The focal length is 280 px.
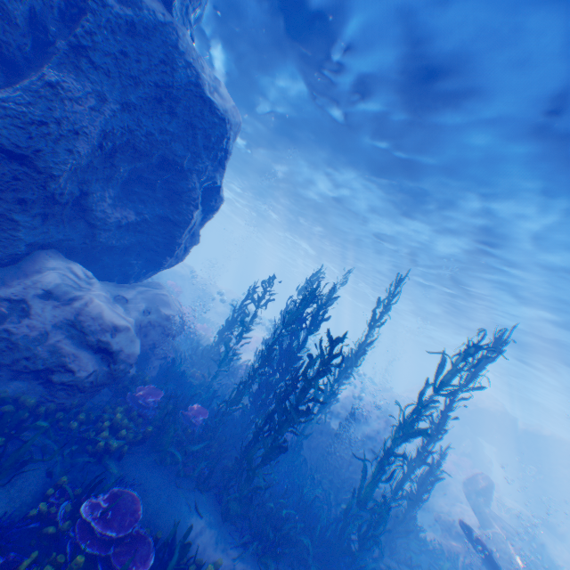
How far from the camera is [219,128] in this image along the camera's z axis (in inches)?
338

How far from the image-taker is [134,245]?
30.7ft

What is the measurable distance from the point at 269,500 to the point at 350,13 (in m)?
13.2

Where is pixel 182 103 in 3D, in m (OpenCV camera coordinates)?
(-2.76, -4.86, 7.65)

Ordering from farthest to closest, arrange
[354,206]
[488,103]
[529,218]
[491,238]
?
[354,206]
[491,238]
[529,218]
[488,103]

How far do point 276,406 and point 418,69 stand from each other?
9.81 meters

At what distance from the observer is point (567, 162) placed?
7582 millimetres

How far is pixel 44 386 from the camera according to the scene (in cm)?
664

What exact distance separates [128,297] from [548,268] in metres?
16.3

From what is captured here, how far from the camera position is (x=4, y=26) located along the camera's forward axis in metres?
5.54

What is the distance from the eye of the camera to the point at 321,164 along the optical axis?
15.3 metres

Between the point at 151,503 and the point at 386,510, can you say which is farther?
the point at 386,510

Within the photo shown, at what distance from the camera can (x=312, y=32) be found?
28.2ft

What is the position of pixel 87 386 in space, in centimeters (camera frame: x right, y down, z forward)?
(-467, 239, 675)

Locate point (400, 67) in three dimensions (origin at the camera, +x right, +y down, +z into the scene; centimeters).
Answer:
(322, -608, 796)

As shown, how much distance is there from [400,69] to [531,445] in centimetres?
3764

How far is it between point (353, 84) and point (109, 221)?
879 centimetres

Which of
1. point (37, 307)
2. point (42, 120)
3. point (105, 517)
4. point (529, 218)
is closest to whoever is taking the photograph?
point (105, 517)

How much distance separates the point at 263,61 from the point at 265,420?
12682 millimetres

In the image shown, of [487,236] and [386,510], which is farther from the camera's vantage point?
[487,236]

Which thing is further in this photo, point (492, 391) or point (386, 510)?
point (492, 391)

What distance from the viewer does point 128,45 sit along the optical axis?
652cm

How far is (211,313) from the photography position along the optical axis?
1174 inches
